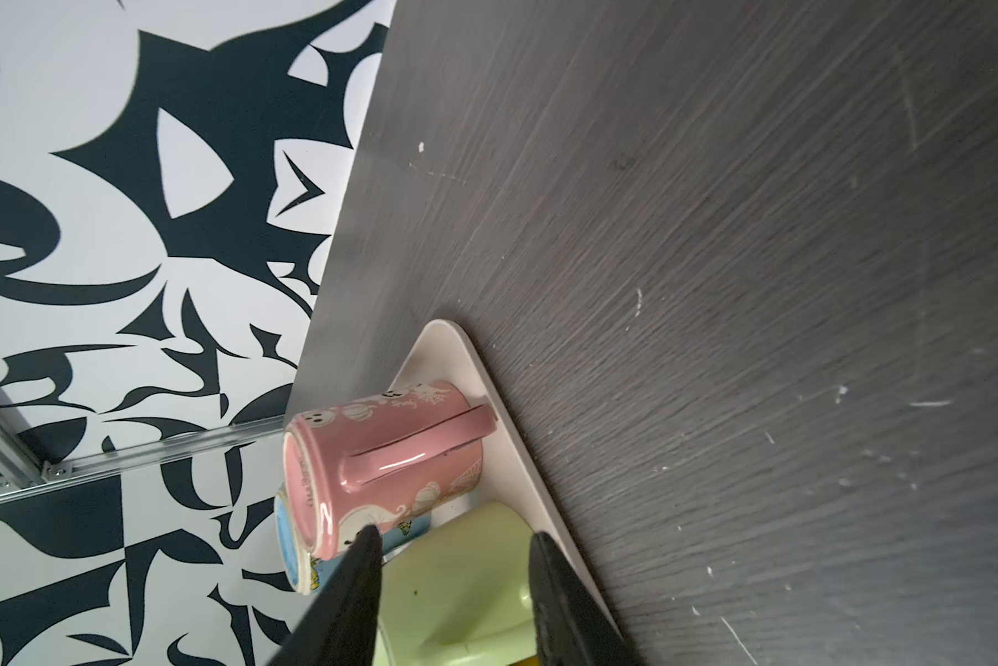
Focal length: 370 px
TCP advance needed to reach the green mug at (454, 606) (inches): 2.1
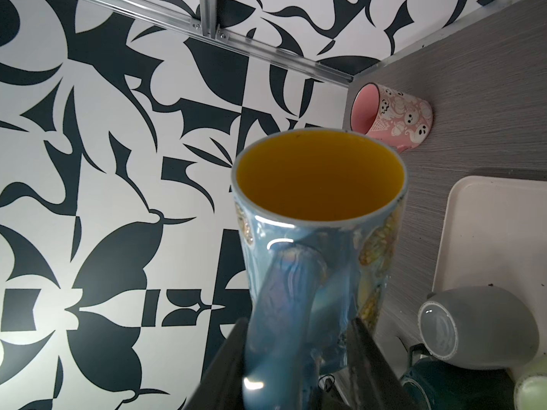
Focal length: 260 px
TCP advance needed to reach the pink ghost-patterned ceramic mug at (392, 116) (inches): 13.8
